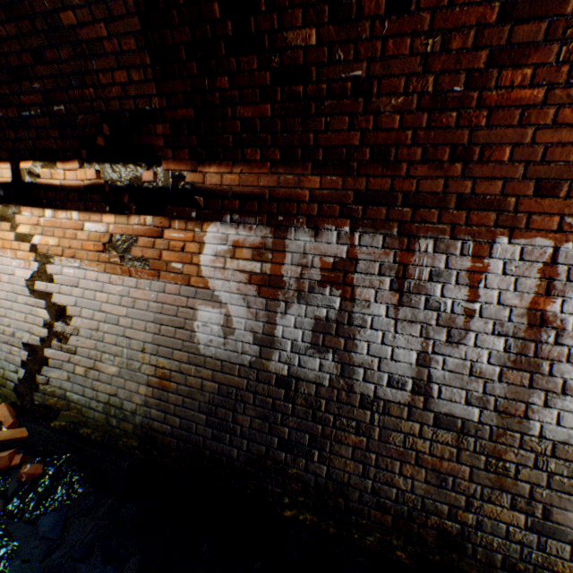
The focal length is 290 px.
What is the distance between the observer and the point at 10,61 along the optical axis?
2482mm

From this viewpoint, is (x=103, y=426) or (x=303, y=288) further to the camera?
(x=103, y=426)

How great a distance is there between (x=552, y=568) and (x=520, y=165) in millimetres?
2330

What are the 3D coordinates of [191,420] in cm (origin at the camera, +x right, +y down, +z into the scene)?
(-80, 112, 239)

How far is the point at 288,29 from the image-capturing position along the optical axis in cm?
175

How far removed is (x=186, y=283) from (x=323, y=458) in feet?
5.65

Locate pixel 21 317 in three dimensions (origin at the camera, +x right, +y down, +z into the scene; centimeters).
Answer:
(-280, 33, 303)

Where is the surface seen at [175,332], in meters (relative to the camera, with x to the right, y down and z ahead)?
(-0.96, 0.40, 2.46)

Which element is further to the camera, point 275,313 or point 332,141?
point 275,313

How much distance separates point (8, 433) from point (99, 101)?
3149 millimetres

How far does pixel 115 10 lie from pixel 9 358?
3396 mm

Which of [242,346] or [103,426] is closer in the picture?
[242,346]

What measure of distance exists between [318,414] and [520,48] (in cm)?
244

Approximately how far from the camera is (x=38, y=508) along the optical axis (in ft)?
7.45

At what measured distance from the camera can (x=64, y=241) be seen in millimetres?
2844

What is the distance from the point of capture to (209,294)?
236 cm

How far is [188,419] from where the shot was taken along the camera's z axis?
2.40 meters

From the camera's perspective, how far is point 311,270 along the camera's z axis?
2.10m

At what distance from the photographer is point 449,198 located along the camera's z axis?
70.5 inches

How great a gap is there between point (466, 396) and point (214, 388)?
1.80 m

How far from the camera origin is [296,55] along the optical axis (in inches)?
71.2
